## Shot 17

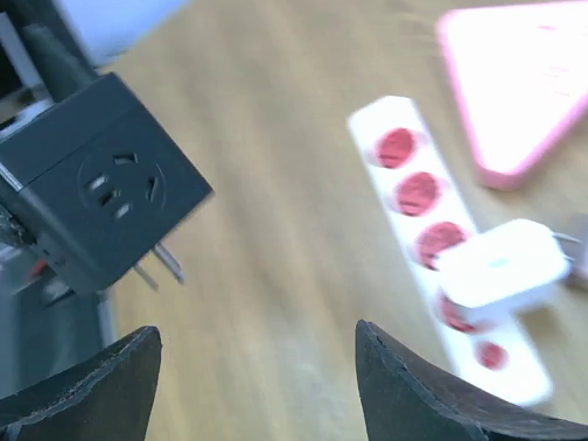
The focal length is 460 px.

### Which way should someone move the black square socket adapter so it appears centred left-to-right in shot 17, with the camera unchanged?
right

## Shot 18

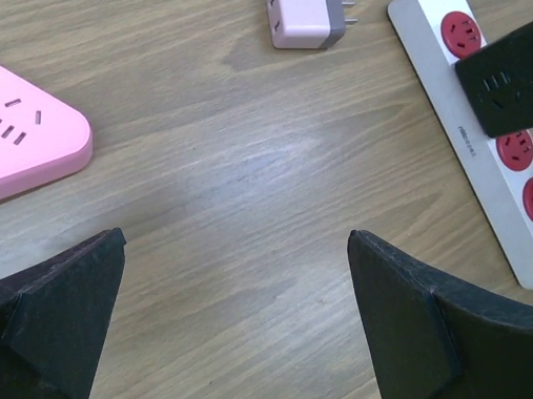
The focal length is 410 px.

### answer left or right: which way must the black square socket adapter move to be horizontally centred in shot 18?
left

